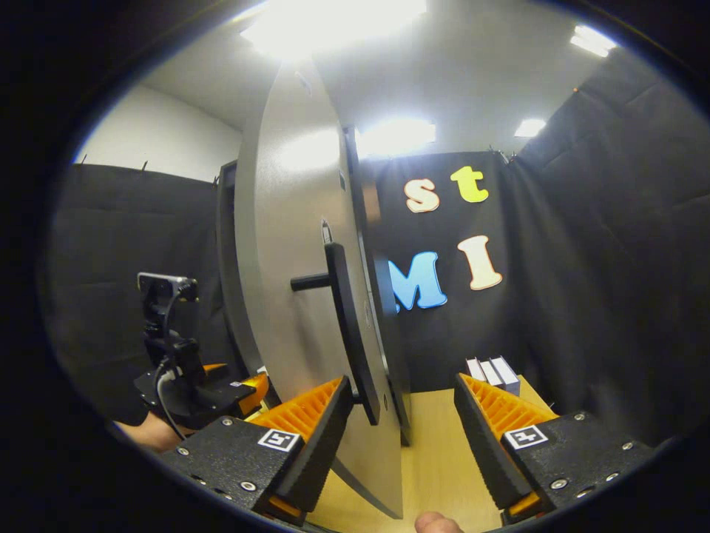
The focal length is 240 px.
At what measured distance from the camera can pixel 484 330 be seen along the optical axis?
92.1 centimetres

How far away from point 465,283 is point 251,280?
1069mm

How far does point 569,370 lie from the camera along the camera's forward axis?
0.56 metres

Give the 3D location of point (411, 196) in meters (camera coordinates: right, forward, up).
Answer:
(0.306, 1.255, 0.450)

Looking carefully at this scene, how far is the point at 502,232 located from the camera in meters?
1.04

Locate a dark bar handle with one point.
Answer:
(348, 333)

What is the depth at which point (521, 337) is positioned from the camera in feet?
2.83

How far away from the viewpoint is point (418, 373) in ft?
3.07

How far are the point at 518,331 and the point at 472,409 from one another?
108.7 centimetres

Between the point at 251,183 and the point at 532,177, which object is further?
the point at 532,177

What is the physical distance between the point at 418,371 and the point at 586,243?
37.63 inches

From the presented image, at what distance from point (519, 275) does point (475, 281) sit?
0.23 metres

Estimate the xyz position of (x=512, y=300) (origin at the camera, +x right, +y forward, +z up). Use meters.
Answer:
(0.725, 0.917, -0.184)

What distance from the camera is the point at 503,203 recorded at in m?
1.09

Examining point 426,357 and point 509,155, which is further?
point 509,155

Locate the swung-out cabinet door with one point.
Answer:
(289, 296)

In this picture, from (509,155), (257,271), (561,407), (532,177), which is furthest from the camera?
(509,155)

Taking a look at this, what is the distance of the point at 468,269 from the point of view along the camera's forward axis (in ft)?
3.43

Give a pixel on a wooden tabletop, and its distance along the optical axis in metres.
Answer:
[437, 444], 0.434 metres

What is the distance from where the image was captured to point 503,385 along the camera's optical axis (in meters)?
0.37
